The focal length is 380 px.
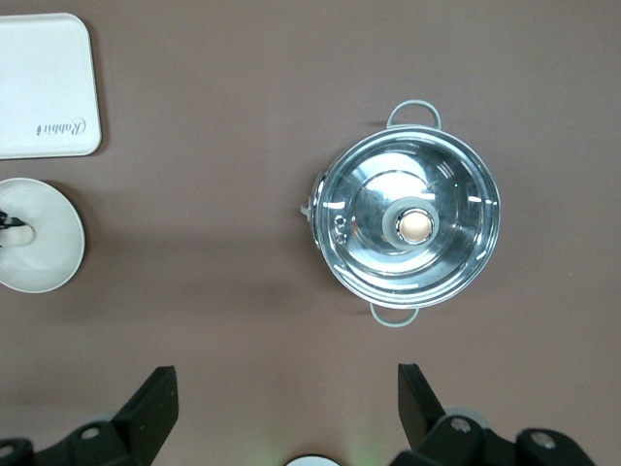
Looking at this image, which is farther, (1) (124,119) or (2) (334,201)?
(1) (124,119)

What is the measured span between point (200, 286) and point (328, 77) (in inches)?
16.24

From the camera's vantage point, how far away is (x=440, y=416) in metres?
0.113

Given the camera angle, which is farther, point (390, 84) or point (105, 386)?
point (105, 386)

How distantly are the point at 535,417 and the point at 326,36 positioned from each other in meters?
0.745

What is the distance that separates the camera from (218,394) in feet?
2.259

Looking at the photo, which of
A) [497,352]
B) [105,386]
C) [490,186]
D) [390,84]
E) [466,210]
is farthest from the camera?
[105,386]

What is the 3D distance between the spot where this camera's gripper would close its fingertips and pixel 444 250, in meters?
0.456

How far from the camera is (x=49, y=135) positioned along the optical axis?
0.627 m

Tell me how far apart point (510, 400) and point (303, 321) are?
39.6cm

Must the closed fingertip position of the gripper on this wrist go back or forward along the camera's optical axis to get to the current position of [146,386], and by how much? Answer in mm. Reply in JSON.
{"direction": "back", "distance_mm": 34}

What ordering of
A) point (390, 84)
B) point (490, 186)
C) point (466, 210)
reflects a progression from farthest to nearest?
point (390, 84) → point (466, 210) → point (490, 186)

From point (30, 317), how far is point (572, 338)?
0.967 m

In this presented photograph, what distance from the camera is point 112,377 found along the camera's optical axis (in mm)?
694

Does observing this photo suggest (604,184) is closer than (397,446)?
Yes

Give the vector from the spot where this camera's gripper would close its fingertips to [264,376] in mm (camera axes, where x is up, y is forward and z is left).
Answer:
(-197, 515, 77)

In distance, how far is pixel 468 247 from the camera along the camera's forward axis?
0.530 meters

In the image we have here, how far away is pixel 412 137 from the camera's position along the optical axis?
0.485 m

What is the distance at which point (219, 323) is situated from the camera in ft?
2.190

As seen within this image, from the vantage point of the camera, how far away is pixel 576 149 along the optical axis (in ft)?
1.942

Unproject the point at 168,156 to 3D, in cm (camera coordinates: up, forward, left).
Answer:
(13.0, 62.6, 24.2)

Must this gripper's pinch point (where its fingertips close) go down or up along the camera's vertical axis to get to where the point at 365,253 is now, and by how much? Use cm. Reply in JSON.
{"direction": "up", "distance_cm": 3.1}

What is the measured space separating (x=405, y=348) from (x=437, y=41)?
0.506 meters

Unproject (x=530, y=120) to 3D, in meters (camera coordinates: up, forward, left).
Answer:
(0.180, 0.589, -0.344)

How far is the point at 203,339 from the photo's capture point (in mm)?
674

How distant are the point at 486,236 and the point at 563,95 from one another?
0.279 m

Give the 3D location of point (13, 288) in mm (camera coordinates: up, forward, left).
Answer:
(-96, 657, 529)
